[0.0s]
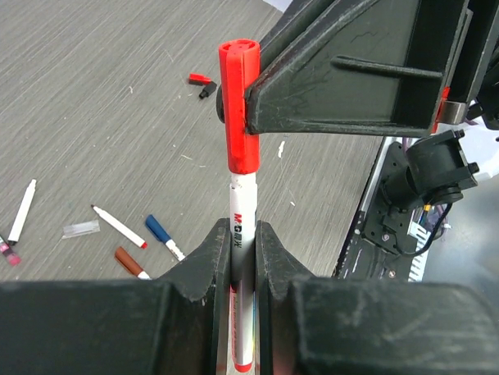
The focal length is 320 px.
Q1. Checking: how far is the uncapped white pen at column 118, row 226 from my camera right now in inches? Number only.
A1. 15.8

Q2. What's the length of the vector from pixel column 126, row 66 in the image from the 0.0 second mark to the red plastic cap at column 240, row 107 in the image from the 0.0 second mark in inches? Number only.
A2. 18.4

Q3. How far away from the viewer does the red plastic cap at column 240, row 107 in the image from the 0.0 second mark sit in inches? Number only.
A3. 3.9

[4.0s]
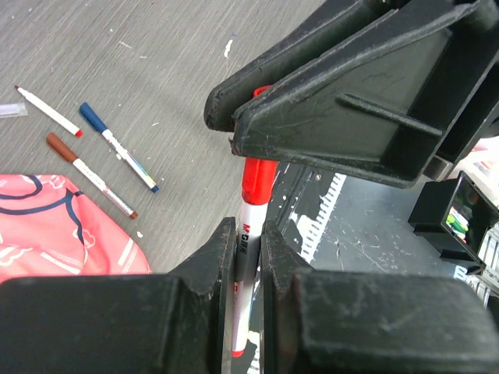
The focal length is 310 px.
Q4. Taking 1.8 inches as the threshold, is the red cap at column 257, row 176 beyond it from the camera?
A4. Yes

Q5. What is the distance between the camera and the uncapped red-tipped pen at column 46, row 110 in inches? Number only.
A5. 14.3

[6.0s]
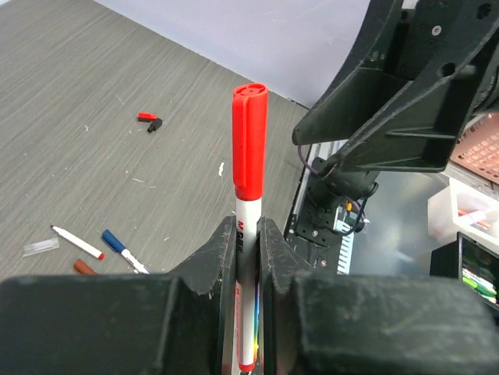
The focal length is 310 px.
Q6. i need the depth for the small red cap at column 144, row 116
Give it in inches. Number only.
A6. 22.5

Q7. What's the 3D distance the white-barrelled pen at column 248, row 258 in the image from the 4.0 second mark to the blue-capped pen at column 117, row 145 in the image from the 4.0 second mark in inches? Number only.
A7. 12.7

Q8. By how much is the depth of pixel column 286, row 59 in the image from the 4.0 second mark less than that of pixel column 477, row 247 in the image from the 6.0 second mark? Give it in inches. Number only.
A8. 19.0

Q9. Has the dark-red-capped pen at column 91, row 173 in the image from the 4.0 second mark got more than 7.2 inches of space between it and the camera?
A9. Yes

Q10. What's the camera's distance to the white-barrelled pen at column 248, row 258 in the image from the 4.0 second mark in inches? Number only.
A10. 5.0

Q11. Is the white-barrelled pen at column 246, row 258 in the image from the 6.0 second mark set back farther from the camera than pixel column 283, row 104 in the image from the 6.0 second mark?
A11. No

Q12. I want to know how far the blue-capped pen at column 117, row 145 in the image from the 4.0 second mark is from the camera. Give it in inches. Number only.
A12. 15.3

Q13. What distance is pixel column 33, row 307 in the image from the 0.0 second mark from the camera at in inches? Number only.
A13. 1.3

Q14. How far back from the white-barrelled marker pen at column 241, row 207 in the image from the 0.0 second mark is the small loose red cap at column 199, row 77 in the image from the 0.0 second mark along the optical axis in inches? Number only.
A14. 15.5

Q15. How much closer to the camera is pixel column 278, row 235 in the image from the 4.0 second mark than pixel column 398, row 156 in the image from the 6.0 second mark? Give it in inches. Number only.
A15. 3.3

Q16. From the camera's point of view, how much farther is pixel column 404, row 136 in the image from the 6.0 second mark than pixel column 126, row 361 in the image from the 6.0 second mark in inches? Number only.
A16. 6.4

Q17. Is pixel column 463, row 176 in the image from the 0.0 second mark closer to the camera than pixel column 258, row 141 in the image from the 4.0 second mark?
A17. No

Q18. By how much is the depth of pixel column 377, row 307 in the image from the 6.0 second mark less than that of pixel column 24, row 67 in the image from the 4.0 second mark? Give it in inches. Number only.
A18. 13.0

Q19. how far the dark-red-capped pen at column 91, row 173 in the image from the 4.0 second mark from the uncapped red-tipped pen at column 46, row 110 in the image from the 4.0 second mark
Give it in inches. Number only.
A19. 3.6

